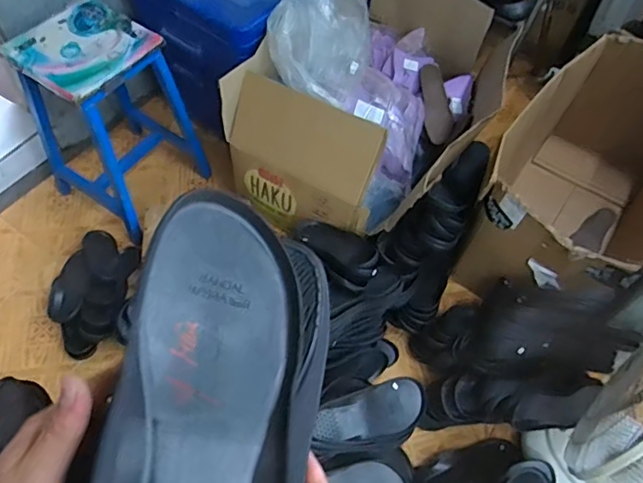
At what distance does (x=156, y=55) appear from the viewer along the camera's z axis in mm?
1182

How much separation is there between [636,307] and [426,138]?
0.636 meters

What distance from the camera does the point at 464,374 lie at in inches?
45.31

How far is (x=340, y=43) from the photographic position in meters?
1.310

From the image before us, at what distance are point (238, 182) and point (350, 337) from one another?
0.579m

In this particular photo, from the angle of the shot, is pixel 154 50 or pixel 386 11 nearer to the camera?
pixel 154 50

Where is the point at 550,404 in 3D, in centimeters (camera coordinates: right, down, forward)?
(50.1, 36.0, 117.9)

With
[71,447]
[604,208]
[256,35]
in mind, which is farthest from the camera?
[604,208]

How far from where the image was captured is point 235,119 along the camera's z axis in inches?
53.09

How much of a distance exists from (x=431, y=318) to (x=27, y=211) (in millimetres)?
1182

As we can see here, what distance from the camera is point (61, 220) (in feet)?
4.930

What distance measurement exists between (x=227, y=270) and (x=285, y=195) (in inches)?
41.55

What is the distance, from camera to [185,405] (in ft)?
0.927

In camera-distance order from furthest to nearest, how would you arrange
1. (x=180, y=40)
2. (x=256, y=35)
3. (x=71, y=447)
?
(x=180, y=40)
(x=256, y=35)
(x=71, y=447)

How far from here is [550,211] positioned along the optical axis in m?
1.552

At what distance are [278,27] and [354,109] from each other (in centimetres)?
26.5

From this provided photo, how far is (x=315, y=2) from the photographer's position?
126.5 cm

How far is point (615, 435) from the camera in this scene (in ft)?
2.749

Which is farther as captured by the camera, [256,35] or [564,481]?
[256,35]

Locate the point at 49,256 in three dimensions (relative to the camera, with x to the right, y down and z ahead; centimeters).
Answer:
(-77.3, 4.1, 143.3)

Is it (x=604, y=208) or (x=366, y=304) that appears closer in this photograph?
(x=366, y=304)

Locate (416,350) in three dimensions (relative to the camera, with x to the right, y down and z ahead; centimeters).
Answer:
(23.7, 27.2, 132.1)

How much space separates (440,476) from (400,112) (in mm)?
856
